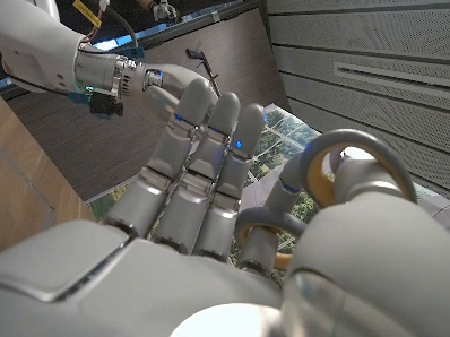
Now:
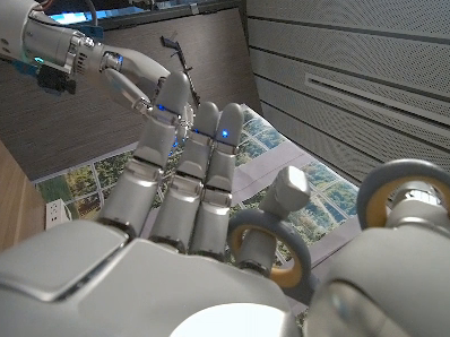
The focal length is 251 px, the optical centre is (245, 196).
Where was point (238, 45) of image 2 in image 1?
[261, 45]
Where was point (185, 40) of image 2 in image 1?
[210, 48]
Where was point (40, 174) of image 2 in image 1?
[91, 194]
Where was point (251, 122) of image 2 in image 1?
[282, 122]
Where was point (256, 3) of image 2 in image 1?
[275, 0]
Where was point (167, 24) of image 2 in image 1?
[191, 36]
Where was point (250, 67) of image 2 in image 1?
[275, 65]
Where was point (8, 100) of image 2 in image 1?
[59, 129]
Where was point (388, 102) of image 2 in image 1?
[429, 80]
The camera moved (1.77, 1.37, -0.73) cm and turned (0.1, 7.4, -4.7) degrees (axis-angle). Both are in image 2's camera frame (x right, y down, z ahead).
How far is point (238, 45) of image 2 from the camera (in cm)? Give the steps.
Match in image 1: (261, 45)
Lens distortion: small, but non-square pixels can throw off triangulation
Estimated depth ≈ 207.1 cm
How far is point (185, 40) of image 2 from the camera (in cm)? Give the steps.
Match in image 1: (210, 48)
Lens distortion: small, but non-square pixels can throw off triangulation
Estimated depth ≈ 186.5 cm
